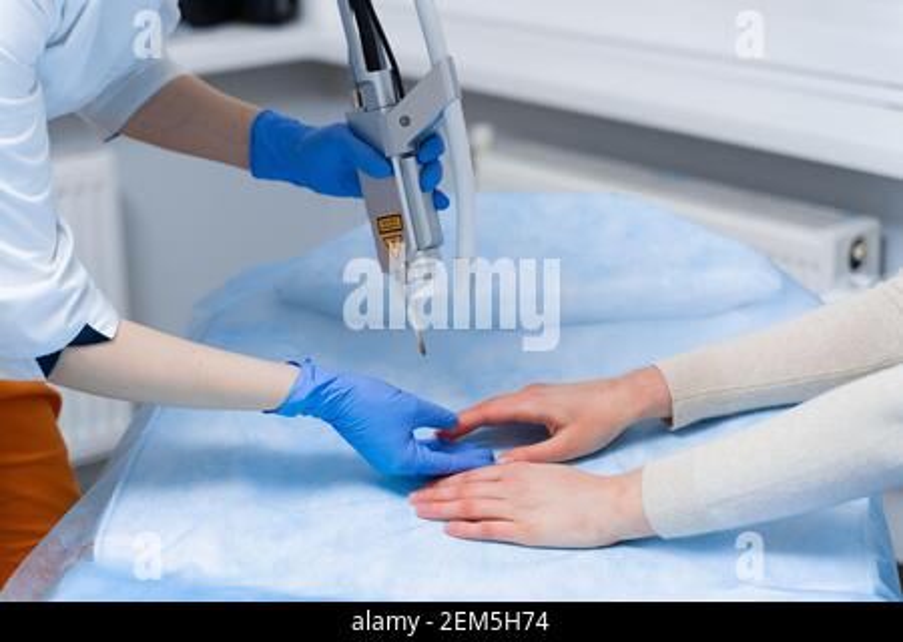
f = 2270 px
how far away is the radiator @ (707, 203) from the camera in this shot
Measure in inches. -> about 107.2 inches
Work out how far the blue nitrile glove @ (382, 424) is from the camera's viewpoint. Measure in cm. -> about 185.6 centimeters
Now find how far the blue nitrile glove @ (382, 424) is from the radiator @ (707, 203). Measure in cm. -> about 96.7 centimeters
